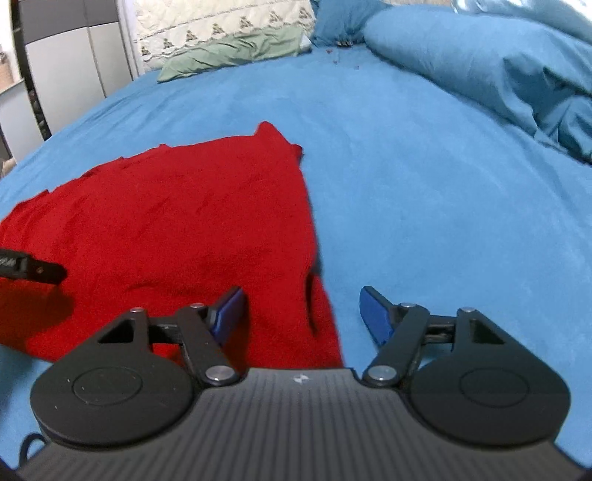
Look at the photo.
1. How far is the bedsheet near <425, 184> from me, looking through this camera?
The estimated depth of the bedsheet near <425, 184> from the camera is 20.1 cm.
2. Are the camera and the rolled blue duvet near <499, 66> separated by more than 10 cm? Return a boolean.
true
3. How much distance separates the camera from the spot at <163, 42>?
The estimated depth of the spot at <163, 42> from the camera is 104.9 cm.
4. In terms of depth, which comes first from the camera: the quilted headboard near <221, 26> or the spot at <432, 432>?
Of the spot at <432, 432> and the quilted headboard near <221, 26>, the one nearer the lens is the spot at <432, 432>.
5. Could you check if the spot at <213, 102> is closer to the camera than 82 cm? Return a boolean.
true
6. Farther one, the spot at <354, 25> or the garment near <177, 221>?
Of the spot at <354, 25> and the garment near <177, 221>, the more distant from the viewpoint is the spot at <354, 25>.
